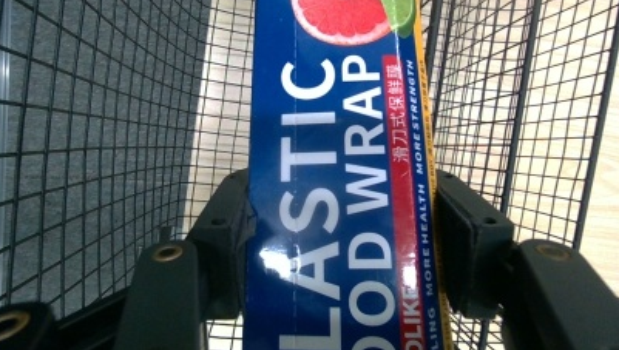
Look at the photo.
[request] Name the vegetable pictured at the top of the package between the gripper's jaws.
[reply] It's a cut citrus fruit, not a vegetable.
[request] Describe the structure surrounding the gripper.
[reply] A black wire mesh basket or cage.
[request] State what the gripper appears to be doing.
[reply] Picking up or placing a box of food wrap.
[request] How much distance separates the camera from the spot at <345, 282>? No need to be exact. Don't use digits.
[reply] Eight centimetres.
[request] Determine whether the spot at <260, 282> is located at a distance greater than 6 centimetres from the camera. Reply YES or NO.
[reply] YES.
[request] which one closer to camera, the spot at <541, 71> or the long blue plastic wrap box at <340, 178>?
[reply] The long blue plastic wrap box at <340, 178>.
